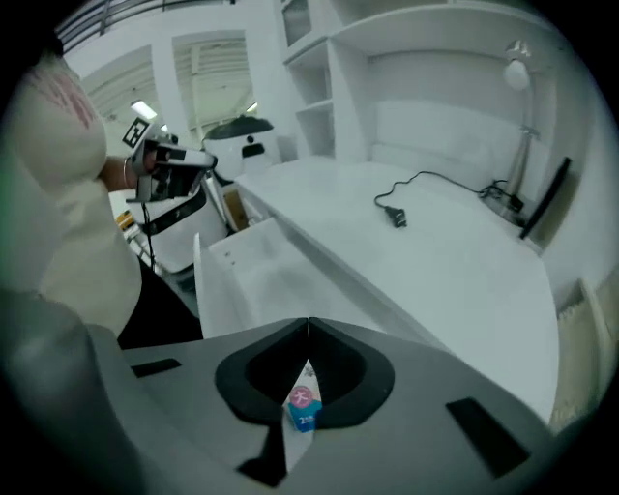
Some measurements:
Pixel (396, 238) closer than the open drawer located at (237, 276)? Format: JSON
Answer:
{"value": true}
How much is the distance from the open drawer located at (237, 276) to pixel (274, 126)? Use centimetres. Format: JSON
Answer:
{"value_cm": 146.1}
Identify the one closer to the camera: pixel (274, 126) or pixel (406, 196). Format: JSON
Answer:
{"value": "pixel (406, 196)"}
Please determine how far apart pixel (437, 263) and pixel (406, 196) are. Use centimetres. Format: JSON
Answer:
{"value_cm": 20.0}
